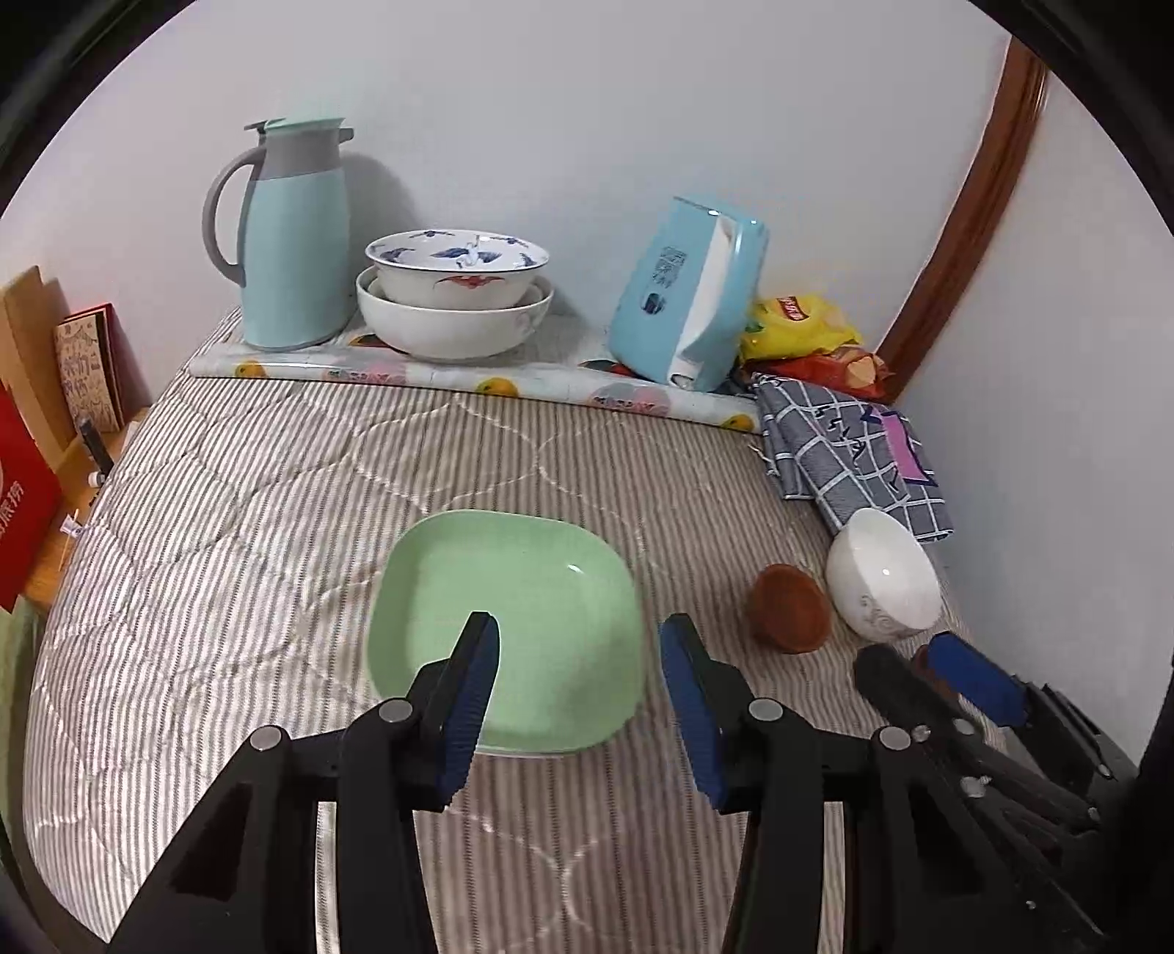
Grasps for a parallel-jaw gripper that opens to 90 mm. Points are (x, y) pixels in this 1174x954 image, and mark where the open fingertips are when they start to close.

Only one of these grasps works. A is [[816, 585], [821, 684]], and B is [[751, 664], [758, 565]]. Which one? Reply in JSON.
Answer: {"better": "B", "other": "slips"}

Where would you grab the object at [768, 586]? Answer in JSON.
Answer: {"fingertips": [[741, 575], [810, 668]]}

